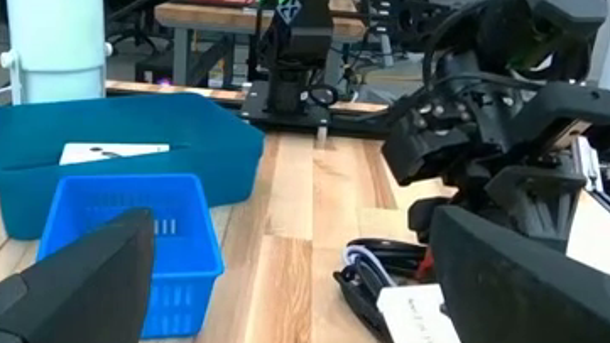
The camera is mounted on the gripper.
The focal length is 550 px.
Query: What's the distance to the spot at pixel (17, 222) from the camera position in centimetres? Format: JSON
Result: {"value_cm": 43.5}
Query: Give the depth of the blue bin at (210, 157) relative to the camera. (Unit: centimetres) Format: JSON
Result: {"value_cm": 51.2}
Query: The blue basket at (183, 247) is how far from the camera in centimetres? Format: JSON
Result: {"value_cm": 45.2}
Query: Distance from camera to the spot at pixel (303, 289): does it exceed 20 cm? Format: JSON
Result: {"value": true}
Query: Give me the depth of the spot at pixel (543, 230). (Unit: centimetres) Format: JSON
Result: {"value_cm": 36.3}
